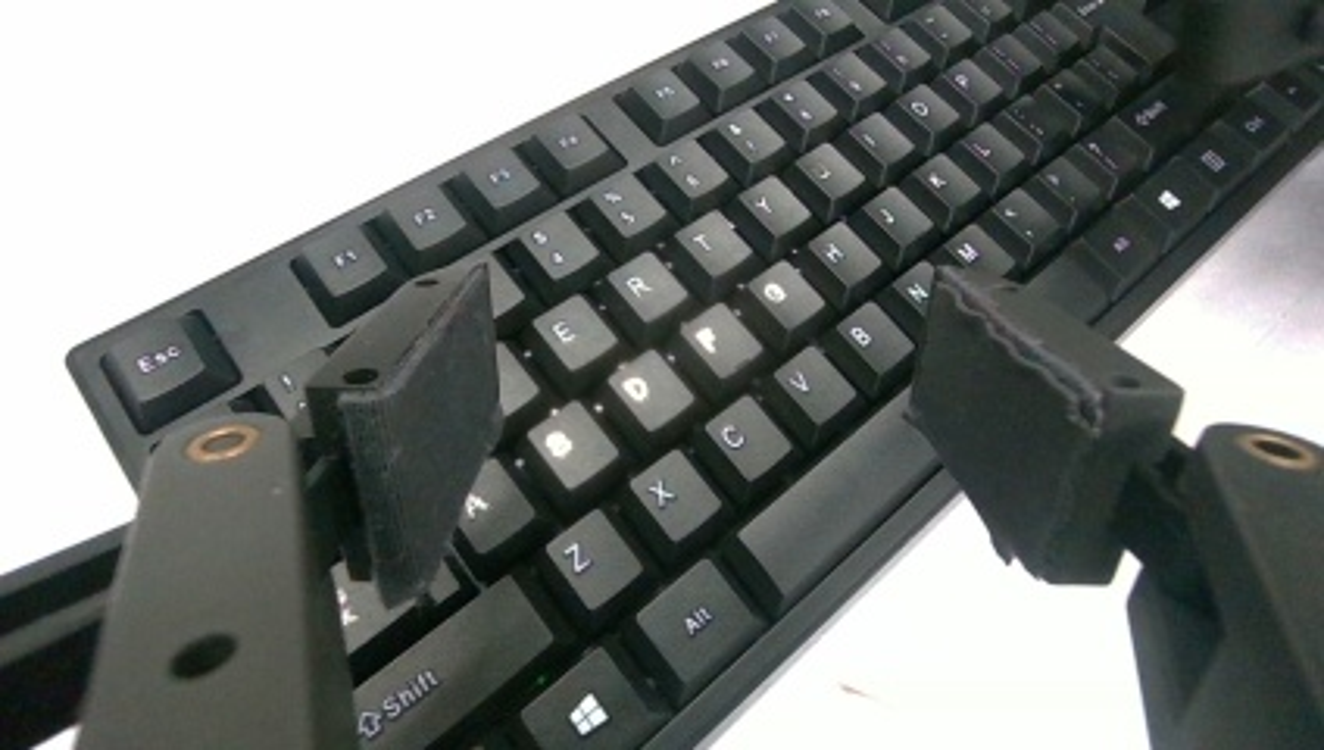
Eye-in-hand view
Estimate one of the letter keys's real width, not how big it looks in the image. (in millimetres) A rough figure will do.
15 mm
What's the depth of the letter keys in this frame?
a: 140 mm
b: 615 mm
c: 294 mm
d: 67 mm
a
